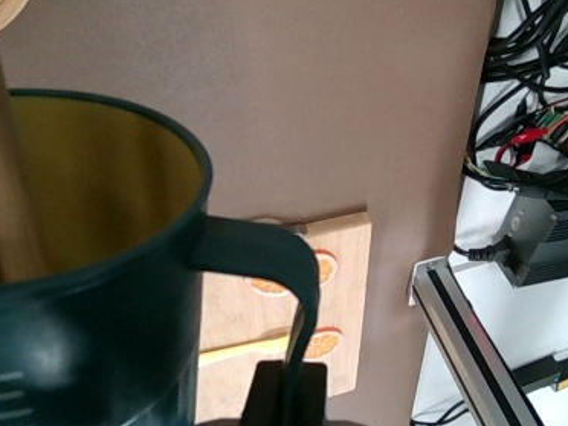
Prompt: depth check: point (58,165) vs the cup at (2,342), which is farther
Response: point (58,165)

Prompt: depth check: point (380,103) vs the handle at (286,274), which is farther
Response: point (380,103)

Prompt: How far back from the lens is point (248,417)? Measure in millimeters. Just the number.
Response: 134

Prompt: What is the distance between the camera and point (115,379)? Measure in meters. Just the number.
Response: 0.119

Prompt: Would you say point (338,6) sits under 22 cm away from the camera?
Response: No

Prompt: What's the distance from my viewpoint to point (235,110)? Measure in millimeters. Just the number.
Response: 431

